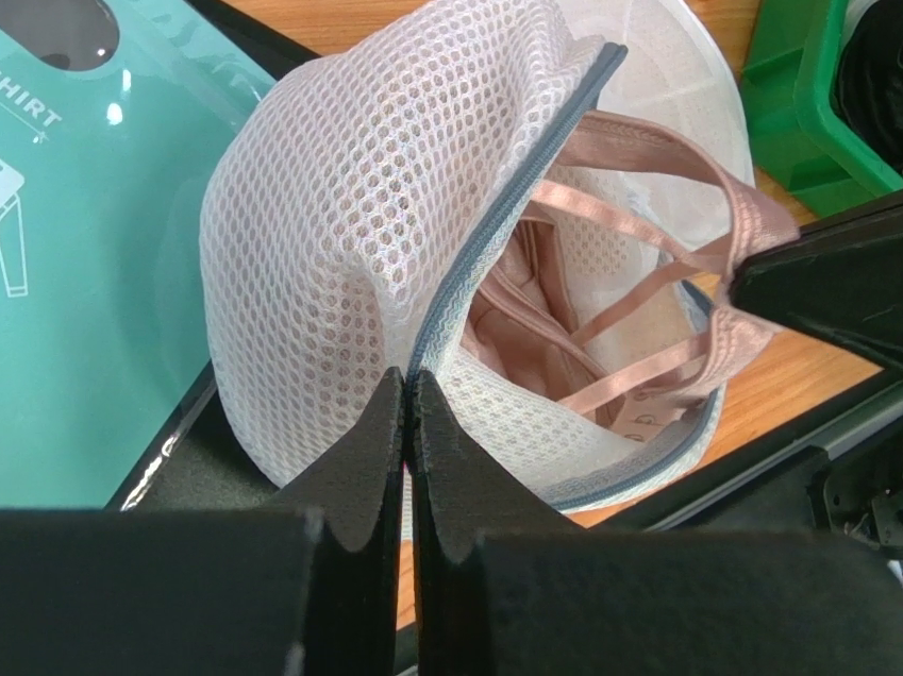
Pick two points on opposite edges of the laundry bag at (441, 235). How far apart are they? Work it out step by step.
Actual size ≈ 13.9 cm
Edge pixels: (202, 214), (738, 262)
Size in the image = √((738 - 202)² + (262 - 214)²) = 538 px
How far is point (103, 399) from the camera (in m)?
0.21
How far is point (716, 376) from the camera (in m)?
0.18
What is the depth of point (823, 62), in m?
0.34
